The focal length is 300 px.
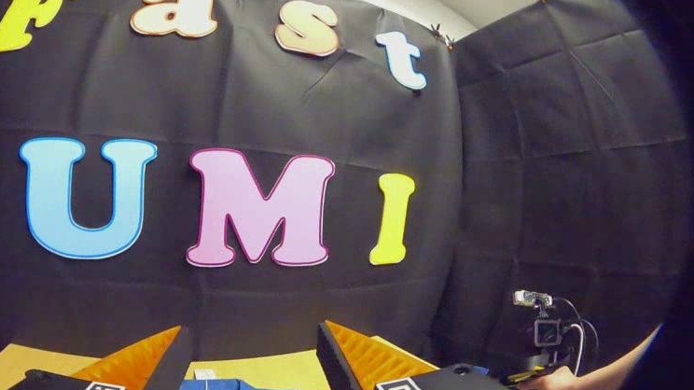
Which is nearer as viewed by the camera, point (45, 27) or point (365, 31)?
point (45, 27)

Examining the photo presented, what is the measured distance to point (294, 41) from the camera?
79.4 cm

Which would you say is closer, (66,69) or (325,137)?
(66,69)

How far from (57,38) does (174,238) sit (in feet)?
2.305

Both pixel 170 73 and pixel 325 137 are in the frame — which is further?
pixel 325 137

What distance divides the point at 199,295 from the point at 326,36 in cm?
95.1

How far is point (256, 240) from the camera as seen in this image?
70.4 centimetres

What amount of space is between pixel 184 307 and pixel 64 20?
3.148 ft

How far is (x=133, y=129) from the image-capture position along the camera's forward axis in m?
0.552

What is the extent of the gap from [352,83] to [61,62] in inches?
33.22

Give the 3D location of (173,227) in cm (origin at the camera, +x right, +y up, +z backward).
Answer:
(-39.5, -8.6, -60.1)

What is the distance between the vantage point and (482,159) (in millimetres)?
1108

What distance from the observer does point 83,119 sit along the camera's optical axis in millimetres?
466

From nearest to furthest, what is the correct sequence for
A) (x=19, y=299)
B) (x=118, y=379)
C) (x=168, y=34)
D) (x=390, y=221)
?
(x=118, y=379), (x=19, y=299), (x=168, y=34), (x=390, y=221)

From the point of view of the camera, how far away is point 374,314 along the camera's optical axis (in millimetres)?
912

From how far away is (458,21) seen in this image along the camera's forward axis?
1.580 meters

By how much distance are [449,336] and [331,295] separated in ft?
1.929

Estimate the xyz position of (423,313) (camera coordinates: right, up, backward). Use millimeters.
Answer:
(328, -499, -1052)

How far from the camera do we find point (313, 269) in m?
0.792

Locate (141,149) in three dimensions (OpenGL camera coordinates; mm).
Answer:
(-466, 127, -563)

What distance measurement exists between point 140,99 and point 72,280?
540mm

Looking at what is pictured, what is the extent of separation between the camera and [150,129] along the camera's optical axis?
577mm

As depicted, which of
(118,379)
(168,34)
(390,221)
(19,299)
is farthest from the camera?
(390,221)
